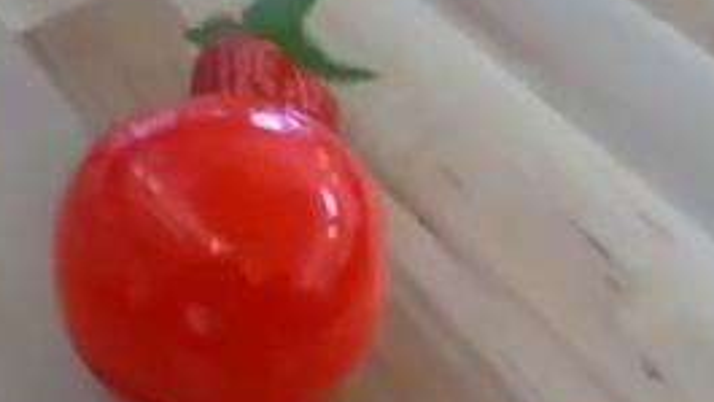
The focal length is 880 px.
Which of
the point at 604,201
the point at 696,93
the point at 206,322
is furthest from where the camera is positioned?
the point at 696,93

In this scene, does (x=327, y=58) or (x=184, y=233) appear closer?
(x=184, y=233)

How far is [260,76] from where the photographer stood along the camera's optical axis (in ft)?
0.54

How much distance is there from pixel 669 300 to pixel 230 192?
0.09m

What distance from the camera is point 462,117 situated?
203 millimetres

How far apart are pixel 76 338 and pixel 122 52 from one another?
0.10 meters

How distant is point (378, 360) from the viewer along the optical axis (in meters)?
0.16

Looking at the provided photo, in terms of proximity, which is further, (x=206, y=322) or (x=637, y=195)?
(x=637, y=195)

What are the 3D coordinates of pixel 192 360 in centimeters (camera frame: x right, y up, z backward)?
(-2.4, -2.3, -12.3)

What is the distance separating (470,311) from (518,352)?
1.2cm

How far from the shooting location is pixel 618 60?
0.22 m

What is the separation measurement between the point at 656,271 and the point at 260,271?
0.09 m

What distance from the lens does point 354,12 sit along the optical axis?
224 millimetres

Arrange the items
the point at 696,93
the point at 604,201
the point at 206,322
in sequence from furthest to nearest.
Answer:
the point at 696,93 → the point at 604,201 → the point at 206,322

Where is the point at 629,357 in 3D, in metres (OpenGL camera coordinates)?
(0.049, -0.029, -0.166)

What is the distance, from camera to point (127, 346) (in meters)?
0.12

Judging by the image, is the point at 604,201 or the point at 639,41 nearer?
the point at 604,201

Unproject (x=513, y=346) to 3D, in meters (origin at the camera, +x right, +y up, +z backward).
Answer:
(0.028, -0.027, -0.165)

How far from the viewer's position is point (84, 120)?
0.631 feet

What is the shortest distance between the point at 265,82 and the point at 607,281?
0.08 m

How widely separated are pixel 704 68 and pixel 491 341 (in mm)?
97

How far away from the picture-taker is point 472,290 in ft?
0.57

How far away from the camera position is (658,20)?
0.23 m
